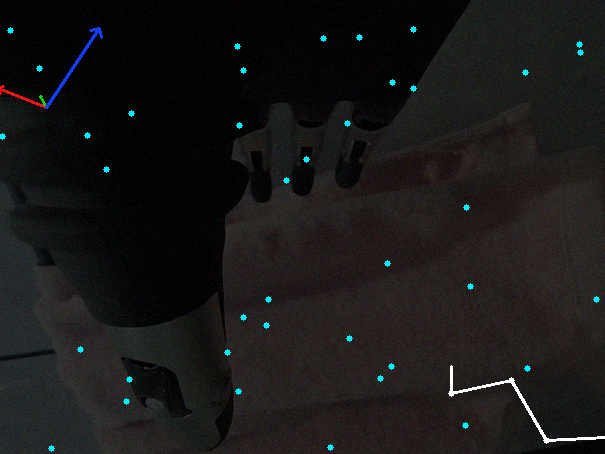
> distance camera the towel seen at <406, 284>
0.230 m
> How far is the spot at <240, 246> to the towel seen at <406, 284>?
0.137 m
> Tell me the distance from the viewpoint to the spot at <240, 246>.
0.220 m
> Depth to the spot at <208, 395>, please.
0.093 m
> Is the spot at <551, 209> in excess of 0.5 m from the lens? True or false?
false
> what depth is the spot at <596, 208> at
0.220 m
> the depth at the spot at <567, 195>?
0.219 m
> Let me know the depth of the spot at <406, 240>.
0.226 m
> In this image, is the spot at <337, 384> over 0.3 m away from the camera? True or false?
false
